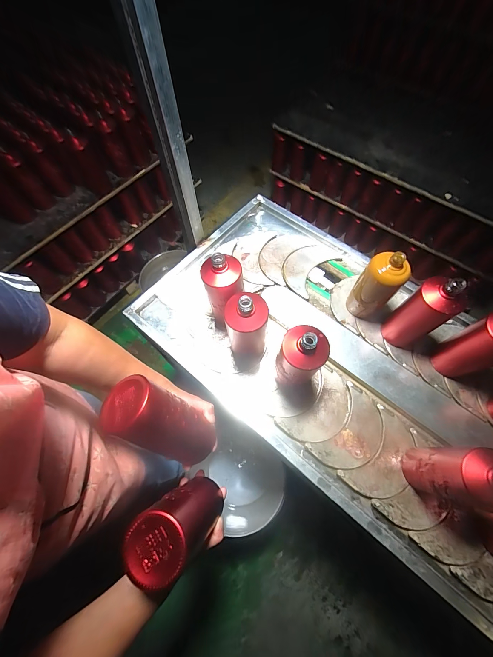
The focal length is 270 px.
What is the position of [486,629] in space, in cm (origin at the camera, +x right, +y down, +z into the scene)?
(36.7, 46.2, 41.4)

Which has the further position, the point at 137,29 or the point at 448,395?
the point at 448,395

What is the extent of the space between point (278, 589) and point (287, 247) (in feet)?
3.90

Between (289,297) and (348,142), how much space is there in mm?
1108

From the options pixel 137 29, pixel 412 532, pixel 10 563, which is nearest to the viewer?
pixel 10 563

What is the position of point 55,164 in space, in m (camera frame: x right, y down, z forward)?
(-0.685, -0.588, 0.970)

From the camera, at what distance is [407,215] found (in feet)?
3.88

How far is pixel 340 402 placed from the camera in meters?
0.59

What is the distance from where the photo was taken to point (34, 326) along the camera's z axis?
318mm

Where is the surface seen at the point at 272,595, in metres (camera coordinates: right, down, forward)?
(0.092, 0.953, 0.965)

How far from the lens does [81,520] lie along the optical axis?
0.44 metres

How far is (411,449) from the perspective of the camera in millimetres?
539

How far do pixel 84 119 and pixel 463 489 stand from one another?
4.548 feet

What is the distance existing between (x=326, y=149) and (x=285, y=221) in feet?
1.93

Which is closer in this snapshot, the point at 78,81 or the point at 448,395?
the point at 448,395

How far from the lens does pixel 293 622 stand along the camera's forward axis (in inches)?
37.76

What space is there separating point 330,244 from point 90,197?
0.91 metres

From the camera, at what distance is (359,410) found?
0.58 m

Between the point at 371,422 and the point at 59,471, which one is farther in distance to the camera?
the point at 371,422

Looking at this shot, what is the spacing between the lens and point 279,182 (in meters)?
1.45

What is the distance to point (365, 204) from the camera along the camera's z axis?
1255mm

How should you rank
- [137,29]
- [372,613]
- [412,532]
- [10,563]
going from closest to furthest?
[10,563], [137,29], [412,532], [372,613]

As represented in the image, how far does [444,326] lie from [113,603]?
2.628 ft
